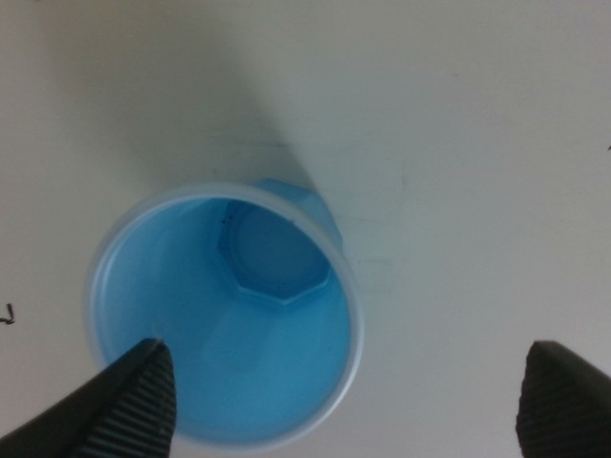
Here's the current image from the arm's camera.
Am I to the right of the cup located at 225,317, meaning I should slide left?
yep

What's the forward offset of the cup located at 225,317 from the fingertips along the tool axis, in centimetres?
Around 7.9 cm to go.

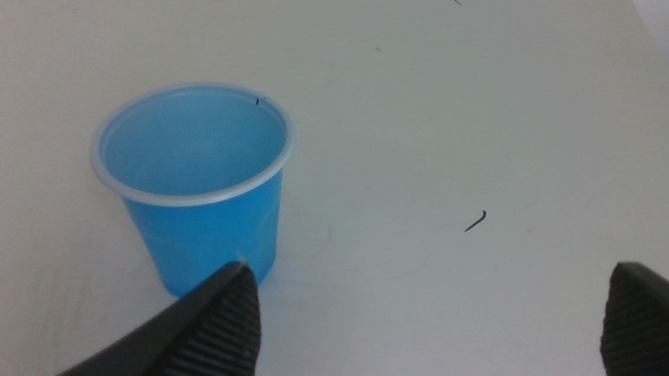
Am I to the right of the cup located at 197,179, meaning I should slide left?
yep

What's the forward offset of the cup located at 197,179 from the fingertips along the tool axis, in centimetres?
Around 13.0 cm to go.

